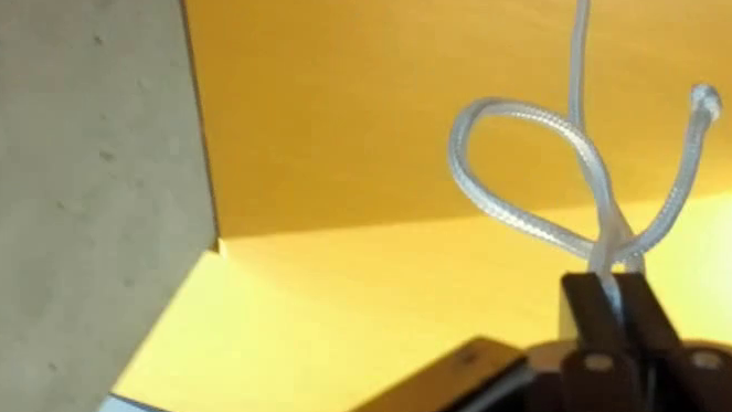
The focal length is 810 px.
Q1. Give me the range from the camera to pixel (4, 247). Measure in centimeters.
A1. 57.8 cm.

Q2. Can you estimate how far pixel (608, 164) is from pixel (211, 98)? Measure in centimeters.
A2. 36.9 cm.

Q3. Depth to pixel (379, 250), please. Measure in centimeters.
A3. 84.5 cm.

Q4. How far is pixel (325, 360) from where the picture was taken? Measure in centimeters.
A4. 103.8 cm.

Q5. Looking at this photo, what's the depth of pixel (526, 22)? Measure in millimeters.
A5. 596 mm.

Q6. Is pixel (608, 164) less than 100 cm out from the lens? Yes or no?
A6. Yes.

